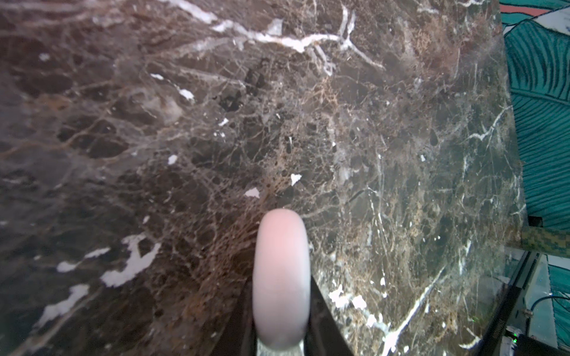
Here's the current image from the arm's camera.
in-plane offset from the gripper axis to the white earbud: Right by 1 mm / up by 31 mm
